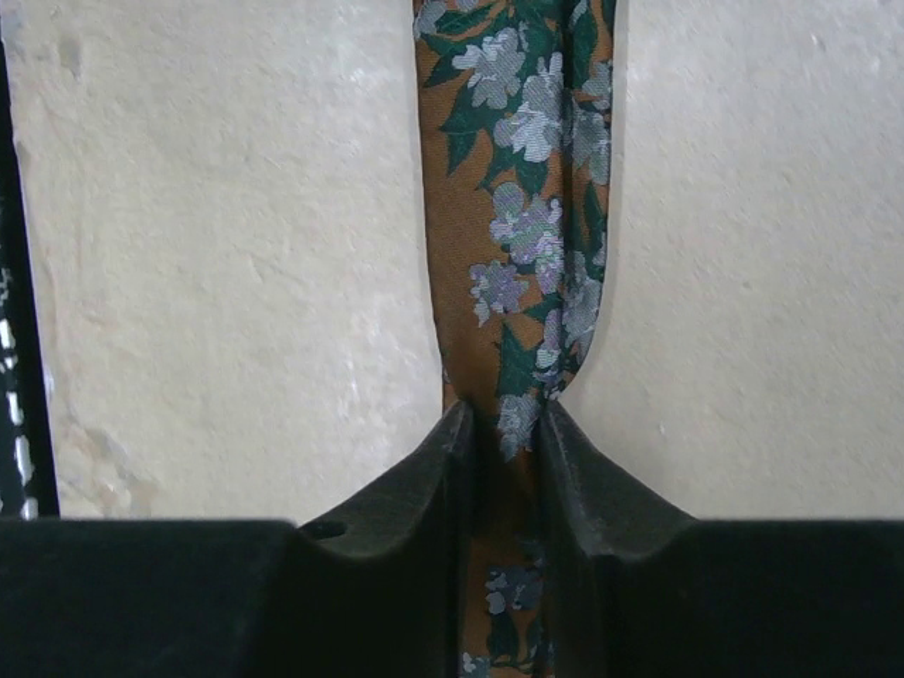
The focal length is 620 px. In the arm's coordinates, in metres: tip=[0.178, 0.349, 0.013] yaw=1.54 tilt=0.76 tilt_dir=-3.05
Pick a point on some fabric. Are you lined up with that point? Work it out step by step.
Fabric: pixel (516, 55)
Going straight down, the gripper lands at: (506, 411)
Error right in the picture: about 0.004 m
Error up in the picture: about 0.077 m
Picture right, in the arm's axes = (cos(yaw), sin(yaw)) = (cos(1.54), sin(1.54)) = (0.031, 1.000)
Picture up, in the arm's axes = (-sin(yaw), cos(yaw)) = (-1.000, 0.031)
Move = error right * picture right + error up * picture up = 0.004 * (0.031, 1.000) + 0.077 * (-1.000, 0.031) = (-0.077, 0.006) m
New position = tip + move = (0.178, 0.349) + (-0.077, 0.006) = (0.101, 0.355) m
Distance to move = sqrt((-0.077)^2 + 0.006^2) = 0.077 m
Lined up (within 0.02 m)? 0.077 >= 0.02, so no
